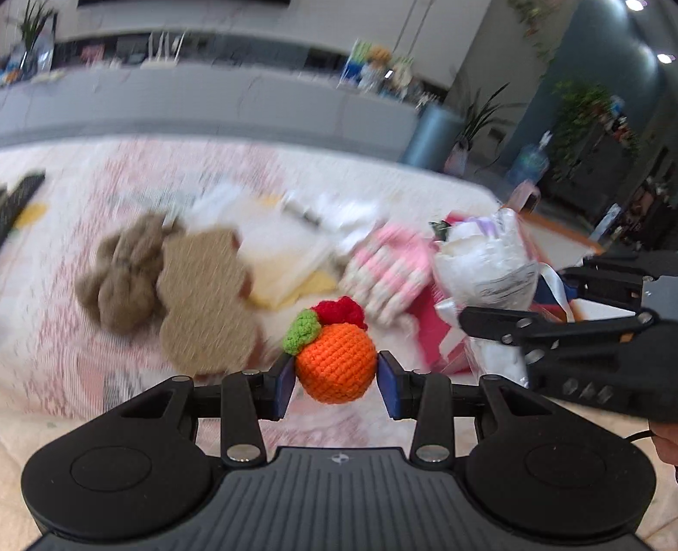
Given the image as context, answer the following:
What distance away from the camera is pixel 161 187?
381 mm

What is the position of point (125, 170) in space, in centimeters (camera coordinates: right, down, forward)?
(-31.4, -15.6, 38.4)

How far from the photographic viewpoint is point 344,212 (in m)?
0.39

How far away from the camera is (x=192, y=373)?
0.685 feet

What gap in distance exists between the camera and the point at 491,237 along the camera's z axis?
6.13 inches

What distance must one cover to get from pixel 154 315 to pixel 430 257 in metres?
0.27

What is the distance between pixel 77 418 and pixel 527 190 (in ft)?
7.07

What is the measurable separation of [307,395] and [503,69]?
2458 mm

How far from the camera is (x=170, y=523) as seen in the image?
0.118 ft

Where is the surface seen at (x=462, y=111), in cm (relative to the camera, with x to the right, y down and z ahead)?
(84.1, -112.2, 189.0)

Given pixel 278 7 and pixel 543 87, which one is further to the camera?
pixel 543 87

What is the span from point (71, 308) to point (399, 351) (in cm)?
33.1

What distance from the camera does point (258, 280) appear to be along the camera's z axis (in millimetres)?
284

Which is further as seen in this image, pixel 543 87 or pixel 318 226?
pixel 543 87

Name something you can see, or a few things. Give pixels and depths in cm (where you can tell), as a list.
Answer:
- crochet orange (335, 367): 13.3 cm
- lace cloth (57, 347)

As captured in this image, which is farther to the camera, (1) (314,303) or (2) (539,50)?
(2) (539,50)

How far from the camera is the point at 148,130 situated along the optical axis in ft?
4.15

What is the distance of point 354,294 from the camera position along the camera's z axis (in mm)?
330
